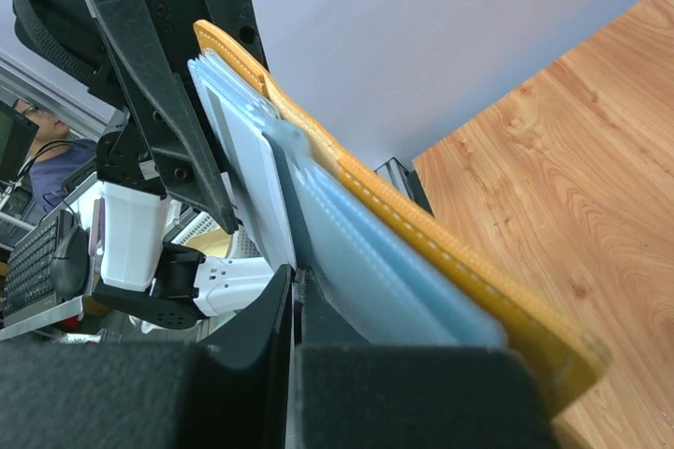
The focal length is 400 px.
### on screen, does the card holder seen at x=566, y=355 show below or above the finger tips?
below

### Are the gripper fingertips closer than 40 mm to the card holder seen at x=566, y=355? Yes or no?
no

